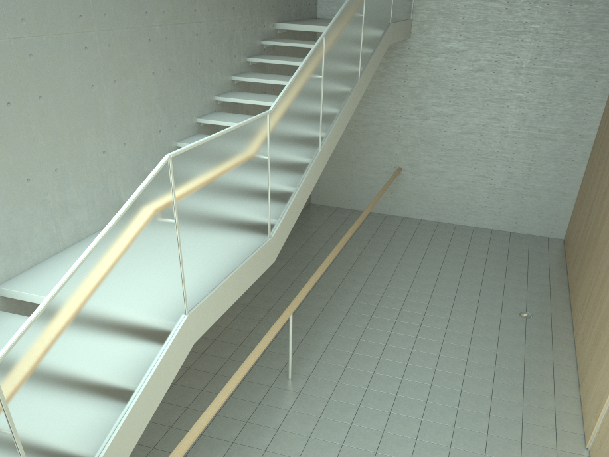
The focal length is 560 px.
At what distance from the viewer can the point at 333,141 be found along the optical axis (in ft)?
21.9

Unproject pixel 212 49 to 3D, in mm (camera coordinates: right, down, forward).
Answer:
(-1021, -1903, 7223)

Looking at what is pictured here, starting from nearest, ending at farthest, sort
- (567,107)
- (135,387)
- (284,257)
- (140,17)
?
(135,387), (140,17), (284,257), (567,107)

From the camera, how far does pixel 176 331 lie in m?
3.69

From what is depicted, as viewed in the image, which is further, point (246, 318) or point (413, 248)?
point (413, 248)

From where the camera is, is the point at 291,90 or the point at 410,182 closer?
the point at 291,90

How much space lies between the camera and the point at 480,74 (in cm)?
1000

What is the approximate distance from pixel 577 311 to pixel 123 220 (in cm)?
616

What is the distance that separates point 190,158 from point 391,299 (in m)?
4.70

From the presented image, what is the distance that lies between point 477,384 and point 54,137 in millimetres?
4603

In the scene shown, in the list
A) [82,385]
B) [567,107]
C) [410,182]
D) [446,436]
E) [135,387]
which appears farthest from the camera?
[410,182]

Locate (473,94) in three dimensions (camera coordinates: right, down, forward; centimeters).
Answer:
(274, -206, 1012)

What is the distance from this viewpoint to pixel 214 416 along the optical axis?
5286mm

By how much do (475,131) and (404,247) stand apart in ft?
7.53

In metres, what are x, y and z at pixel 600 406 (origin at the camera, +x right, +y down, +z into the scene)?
(2.72, 1.57, 4.90)

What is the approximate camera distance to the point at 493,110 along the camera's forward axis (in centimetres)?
1007

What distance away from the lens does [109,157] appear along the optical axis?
5.51 m

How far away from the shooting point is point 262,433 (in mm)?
5057

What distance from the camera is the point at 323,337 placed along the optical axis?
6.78m

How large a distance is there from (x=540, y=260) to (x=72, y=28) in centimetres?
731

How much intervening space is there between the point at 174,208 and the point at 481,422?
12.0ft

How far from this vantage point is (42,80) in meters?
4.71

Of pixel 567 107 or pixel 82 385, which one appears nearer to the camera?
pixel 82 385
